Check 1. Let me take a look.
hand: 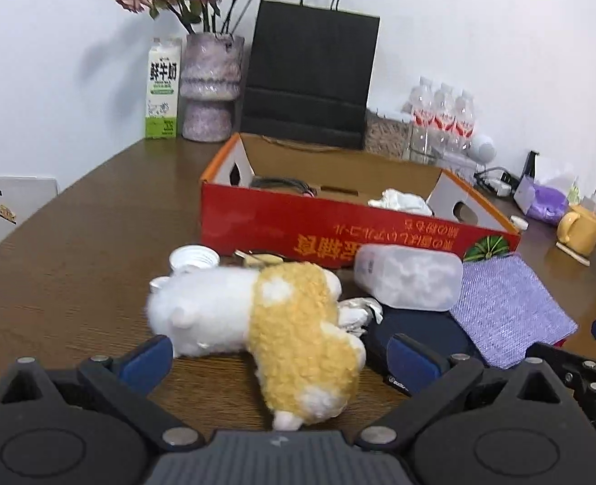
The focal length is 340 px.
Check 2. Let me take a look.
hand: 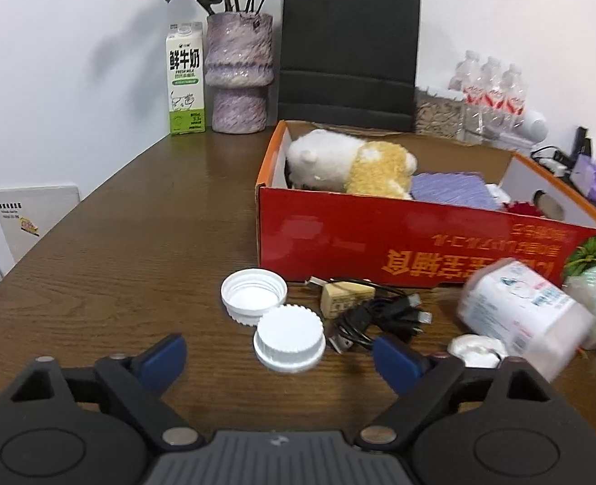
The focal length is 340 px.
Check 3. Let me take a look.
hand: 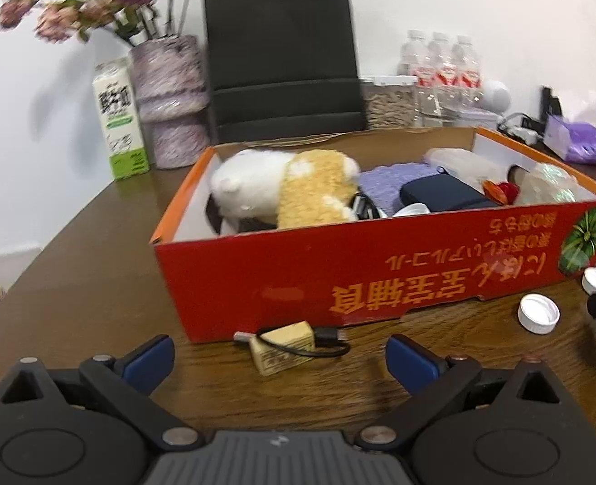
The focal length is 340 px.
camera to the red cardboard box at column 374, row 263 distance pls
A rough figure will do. 171mm
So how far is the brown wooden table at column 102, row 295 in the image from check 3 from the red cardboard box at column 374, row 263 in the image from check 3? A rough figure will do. 221mm
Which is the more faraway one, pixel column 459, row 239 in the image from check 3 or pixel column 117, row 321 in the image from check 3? pixel column 117, row 321 in the image from check 3
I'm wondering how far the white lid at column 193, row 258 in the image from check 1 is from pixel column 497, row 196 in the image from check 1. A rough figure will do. 746mm
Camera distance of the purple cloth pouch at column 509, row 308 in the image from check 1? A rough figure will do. 222mm
